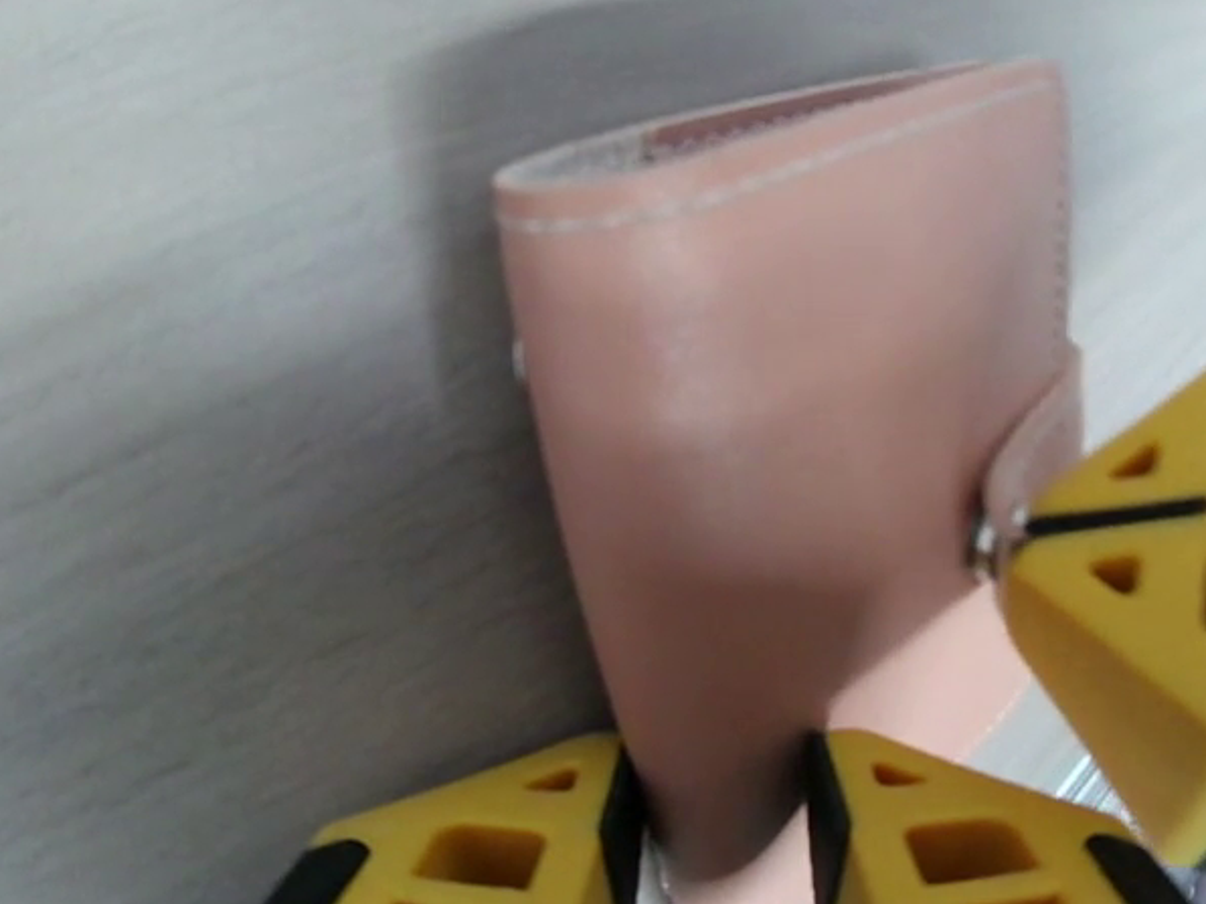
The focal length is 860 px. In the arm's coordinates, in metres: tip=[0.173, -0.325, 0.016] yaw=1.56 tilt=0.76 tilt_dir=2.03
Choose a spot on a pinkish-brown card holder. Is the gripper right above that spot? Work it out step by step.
Pinkish-brown card holder: at (790, 375)
Where the gripper would land: (712, 784)
Gap right in the image: about -0.005 m (measured parallel to the ground, though from here the point appears right of the landing spot)
Gap up in the image: about 0.051 m
Image right, in the arm's axes = (cos(yaw), sin(yaw)) = (cos(1.56), sin(1.56)) = (0.011, 1.000)
Image up, in the arm's axes = (-sin(yaw), cos(yaw)) = (-1.000, 0.011)
Move = gap right * image right + gap up * image up = -0.005 * (0.011, 1.000) + 0.051 * (-1.000, 0.011) = (-0.051, -0.004) m
Goal = tip + move = (0.173, -0.325) + (-0.051, -0.004) = (0.122, -0.329) m
Length of the move = sqrt((-0.051)^2 + (-0.004)^2) = 0.051 m
Lined up (within 0.02 m)? 0.051 >= 0.02, so no
